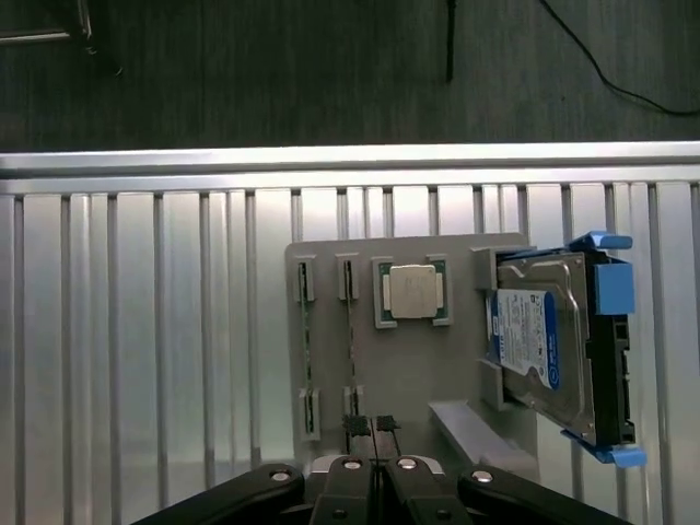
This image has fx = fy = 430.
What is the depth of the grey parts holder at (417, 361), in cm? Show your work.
True span ≈ 16.6 cm
Edges: (291, 359), (486, 350)
Span in pixels = √((486 − 291)² + (359 − 350)²) = 195 px
Distance from the camera = focal length × true span ÷ span in pixels = 430 × 16.6 ÷ 195 = 36.6 cm
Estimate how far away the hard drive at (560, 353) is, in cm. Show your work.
True span ≈ 10.2 cm
Edges: (560, 250), (561, 426)
Span in pixels = √((561 − 560)² + (426 − 250)²) = 176 px
Distance from the camera = focal length × true span ÷ span in pixels = 430 × 10.2 ÷ 176 = 24.9 cm
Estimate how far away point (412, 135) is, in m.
1.24
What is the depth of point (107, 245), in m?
0.37
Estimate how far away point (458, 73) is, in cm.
126.4
